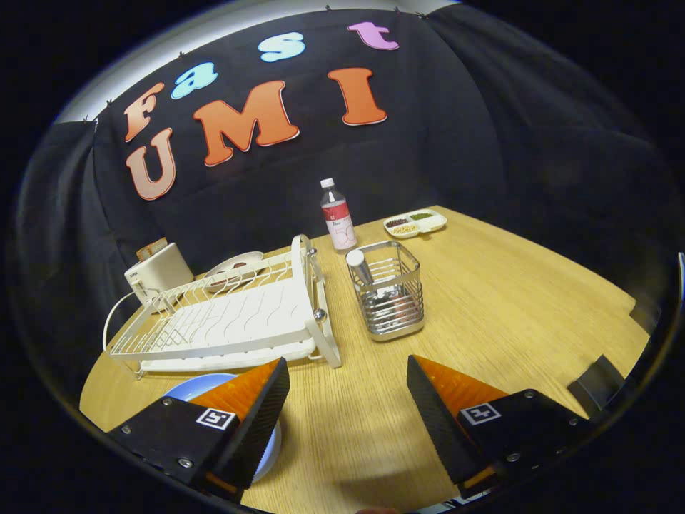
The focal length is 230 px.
From the camera's point of view, which is nearer: the blue plate at pixel (195, 389) or the dish rack at pixel (230, 315)?
I'd say the blue plate.
Measure the surface at (276, 153) to the dish rack at pixel (230, 315), straight line. In metres, please.
~0.597 meters
What is the distance between the blue plate at pixel (195, 389) and the surface at (200, 168), measured point to point in metres?
My estimate is 0.800 meters.
distance from camera to the surface at (276, 153) in metres?
Roughly 0.687 meters from the viewpoint.
Tell me how far it is between the surface at (398, 130) and the surface at (243, 255). In metres, please.
Somewhere around 0.702 meters.
Tell me the distance from the viewpoint to the surface at (340, 339). In metres, please.
I'd say 0.288 meters.
